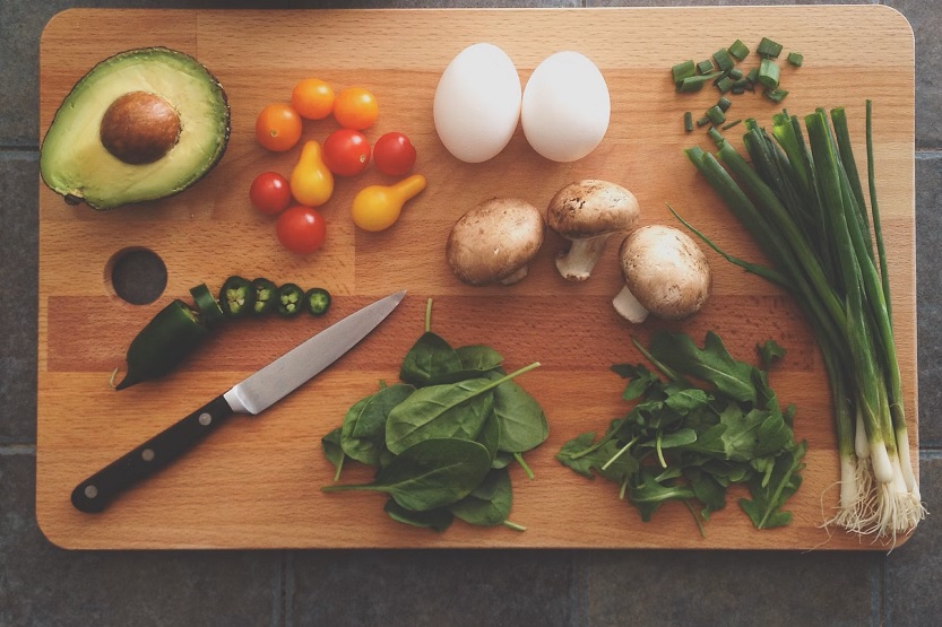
- the white egg at pixel <477, 103> actual length: 6 centimeters
- required jaw opening for the white egg at pixel <477, 103>: 4 centimeters
- spatial distance the halved avocado at pixel <135, 129> to the white egg at pixel <477, 103>: 16 centimeters
